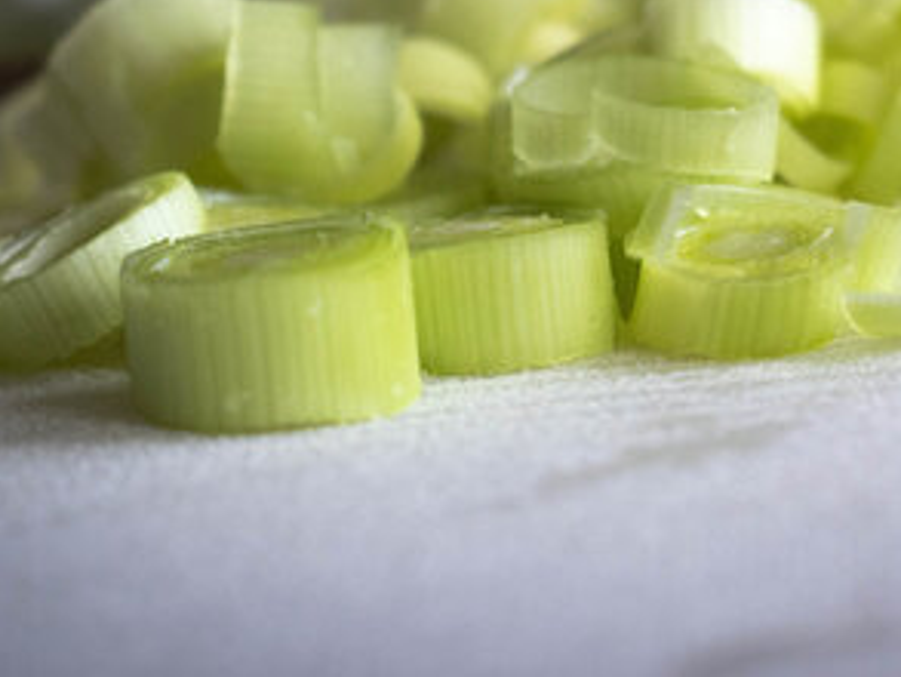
Input: If you measured the pale green vegetable at (275, 327) with a tape, what would you get along its longest side? Answer in inches. Tell me briefly.
Output: Estimated 1.0 inches.
Input: Tell me the distance between the pale green vegetable at (275, 327) and the chopped leek slice at (779, 272). Answer in inches. Answer in a sentence.
Output: My estimate is 2.0 inches.
Input: How far into the scene is the chopped leek slice at (779, 272), counting from the camera? Answer in inches. Tell me briefly.
Output: Maybe 10.2 inches.
Input: Quick one: depth of the pale green vegetable at (275, 327)? Answer in inches. Answer in a sentence.
Output: The camera is 9.5 inches from the pale green vegetable at (275, 327).
